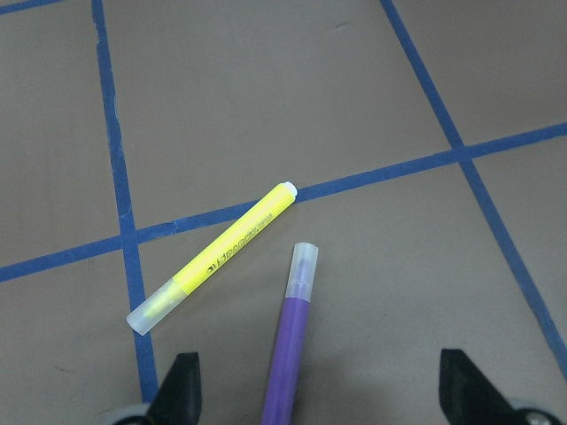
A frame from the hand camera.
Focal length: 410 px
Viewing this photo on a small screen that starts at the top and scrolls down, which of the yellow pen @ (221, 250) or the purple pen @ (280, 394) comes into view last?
the purple pen
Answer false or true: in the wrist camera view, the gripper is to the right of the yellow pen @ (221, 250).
true
